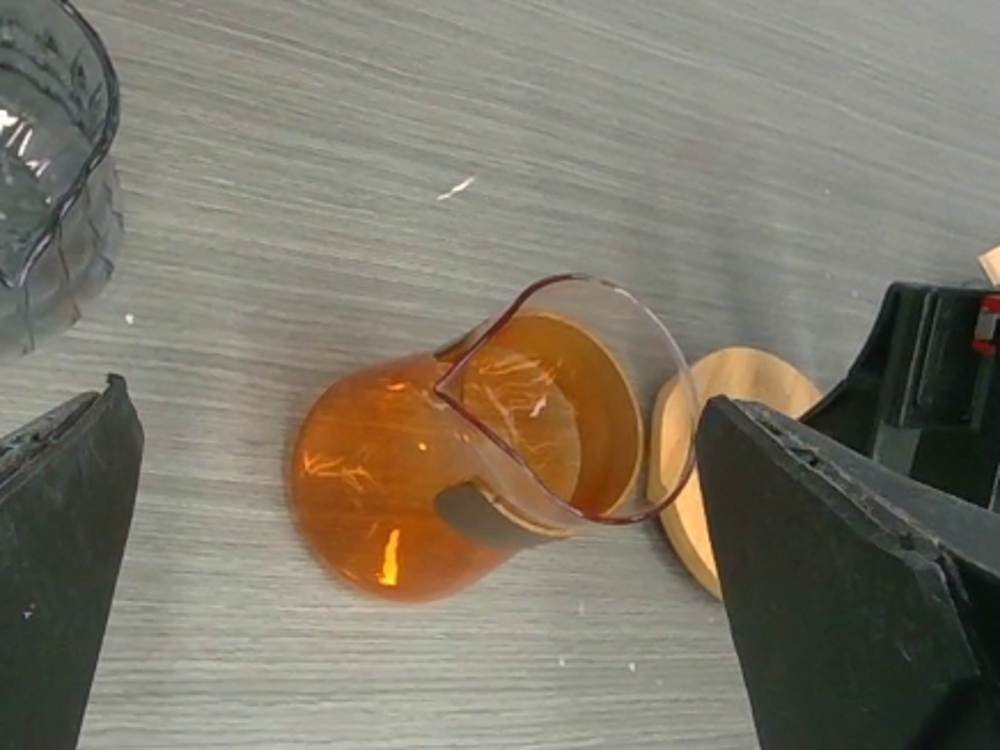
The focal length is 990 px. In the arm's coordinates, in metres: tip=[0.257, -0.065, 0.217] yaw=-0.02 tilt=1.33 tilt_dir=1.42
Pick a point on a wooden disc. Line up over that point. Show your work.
Wooden disc: at (748, 375)
Where the gripper would land: (119, 592)
Gap right in the image ≈ 0.266 m
Gap up in the image ≈ 0.110 m
Image right, in the arm's axes = (cos(yaw), sin(yaw)) = (cos(-0.02), sin(-0.02)) = (1.000, -0.020)
Image up, in the arm's axes = (-sin(yaw), cos(yaw)) = (0.020, 1.000)
Move = gap right · image right + gap up · image up = 0.266 · (1.000, -0.020) + 0.110 · (0.020, 1.000) = (0.268, 0.105) m
Target = tip + move = (0.257, -0.065) + (0.268, 0.105) = (0.525, 0.040) m
Length of the move = √(0.268² + 0.105²) = 0.288 m
Lined up before the move (within 0.02 m)? 0.288 ≥ 0.02, so no
